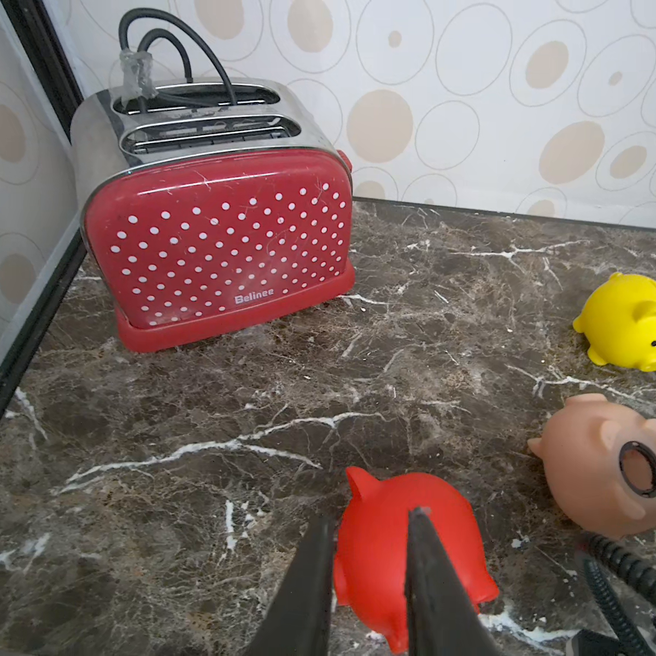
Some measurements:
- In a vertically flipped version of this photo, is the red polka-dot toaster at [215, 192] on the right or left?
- left
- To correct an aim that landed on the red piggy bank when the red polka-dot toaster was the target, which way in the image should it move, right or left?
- left
